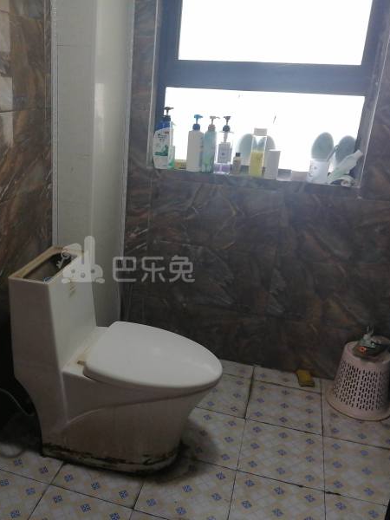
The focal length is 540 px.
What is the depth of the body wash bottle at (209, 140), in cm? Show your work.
Edges: (211, 116), (206, 172)
True size ≈ 25.1 cm
Size in pixels = √((211 − 206)² + (172 − 116)²) = 56 px
Depth = focal length × true size ÷ size in pixels = 540 × 25.1 ÷ 56 = 242.0 cm
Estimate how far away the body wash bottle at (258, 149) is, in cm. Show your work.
Edges: (261, 128), (254, 176)
True size ≈ 21.1 cm
Size in pixels = √((261 − 254)² + (176 − 128)²) = 49 px
Depth = focal length × true size ÷ size in pixels = 540 × 21.1 ÷ 49 = 232.5 cm
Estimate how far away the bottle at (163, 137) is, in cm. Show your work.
Edges: (165, 106), (165, 169)
True size ≈ 28.1 cm
Size in pixels = 169 − 106 = 63 px
Depth = focal length × true size ÷ size in pixels = 540 × 28.1 ÷ 63 = 240.9 cm
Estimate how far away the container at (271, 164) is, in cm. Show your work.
Edges: (273, 149), (270, 179)
True size ≈ 13.3 cm
Size in pixels = √((273 − 270)² + (179 − 149)²) = 30 px
Depth = focal length × true size ÷ size in pixels = 540 × 13.3 ÷ 30 = 239.4 cm
